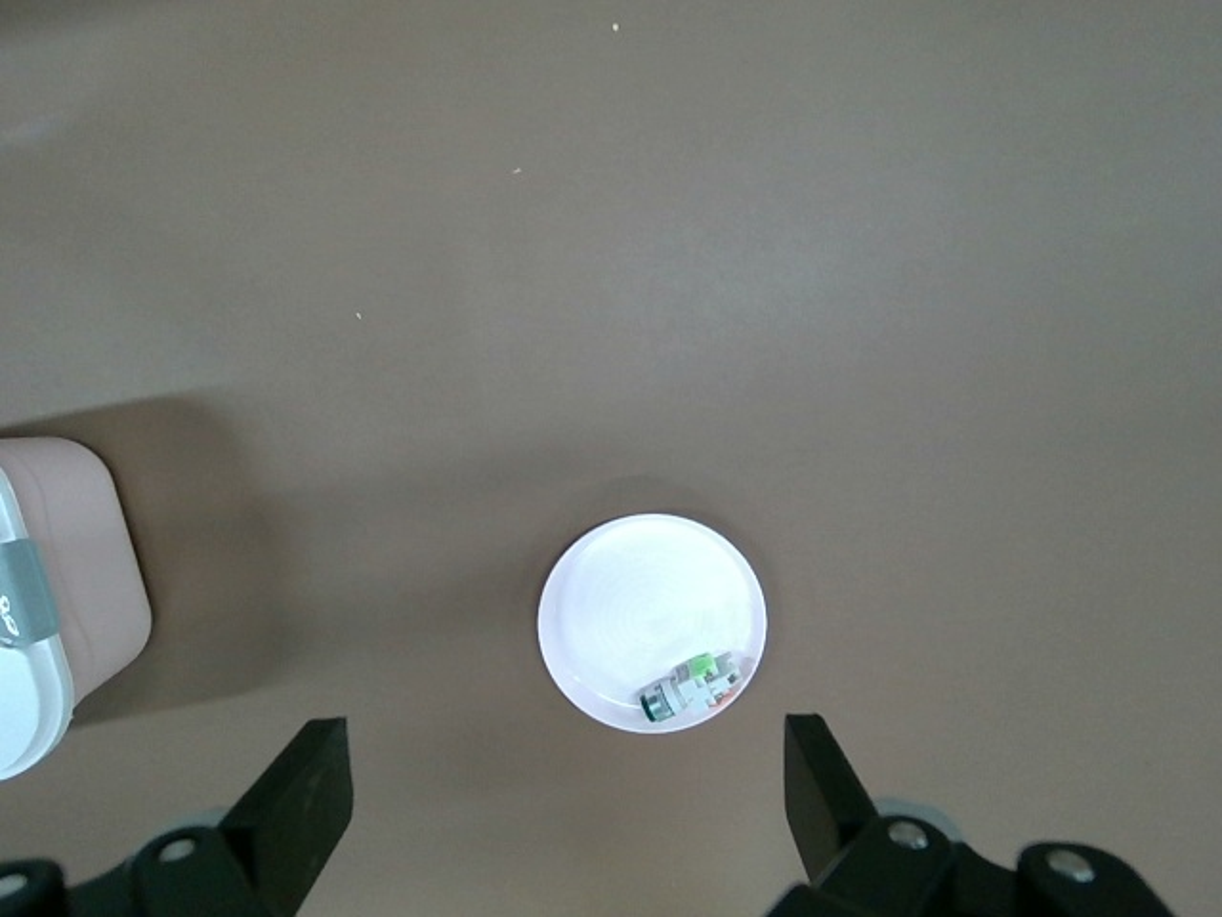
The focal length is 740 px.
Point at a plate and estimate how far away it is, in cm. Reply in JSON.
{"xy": [652, 591], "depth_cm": 60.7}
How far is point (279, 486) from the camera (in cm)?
60.3
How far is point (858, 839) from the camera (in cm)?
10.6
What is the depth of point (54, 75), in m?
0.560
